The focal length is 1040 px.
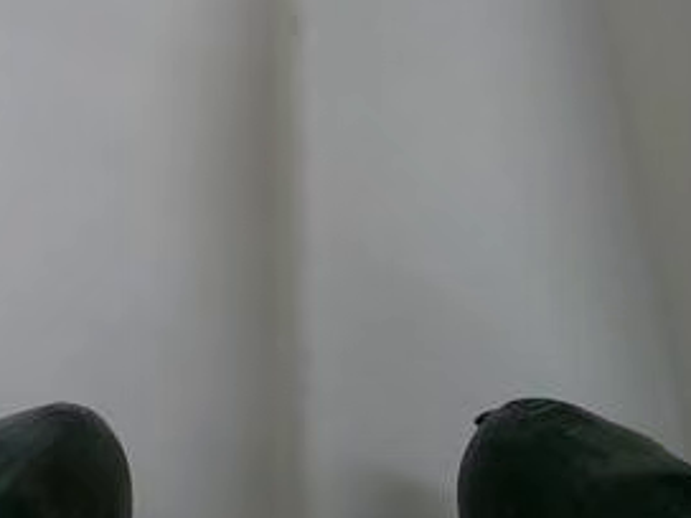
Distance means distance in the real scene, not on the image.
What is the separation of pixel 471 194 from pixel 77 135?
6.8 centimetres

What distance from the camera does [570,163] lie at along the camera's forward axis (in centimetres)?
15.1

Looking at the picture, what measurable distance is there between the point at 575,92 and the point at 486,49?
0.055 ft

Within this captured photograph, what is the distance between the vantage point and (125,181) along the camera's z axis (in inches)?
6.42

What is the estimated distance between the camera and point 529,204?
148 mm

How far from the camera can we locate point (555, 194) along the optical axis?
149 mm

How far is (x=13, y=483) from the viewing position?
73 millimetres

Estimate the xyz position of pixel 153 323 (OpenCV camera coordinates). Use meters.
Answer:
(-0.027, 0.009, 0.142)

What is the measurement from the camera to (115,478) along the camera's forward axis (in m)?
0.092

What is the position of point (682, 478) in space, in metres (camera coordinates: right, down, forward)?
(0.024, 0.016, 0.077)

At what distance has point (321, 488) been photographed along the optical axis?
0.381 feet

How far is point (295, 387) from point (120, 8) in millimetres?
100

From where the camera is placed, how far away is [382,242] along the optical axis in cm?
14.6

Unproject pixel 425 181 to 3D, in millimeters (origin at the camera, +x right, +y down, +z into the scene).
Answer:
(11, -11, 153)

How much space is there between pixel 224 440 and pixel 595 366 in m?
0.046

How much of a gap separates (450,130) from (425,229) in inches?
0.76

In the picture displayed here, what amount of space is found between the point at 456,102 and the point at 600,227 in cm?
3.1

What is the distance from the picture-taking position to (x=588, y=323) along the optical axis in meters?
0.135
